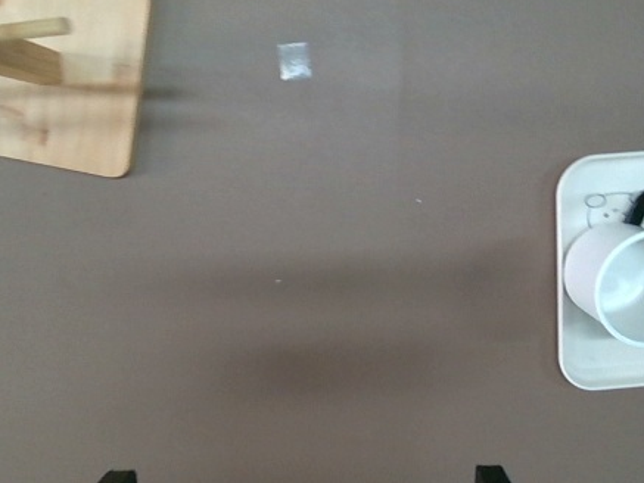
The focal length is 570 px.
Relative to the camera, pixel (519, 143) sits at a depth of 504 mm.
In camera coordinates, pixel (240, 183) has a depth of 516 mm.
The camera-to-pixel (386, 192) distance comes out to 513 mm.
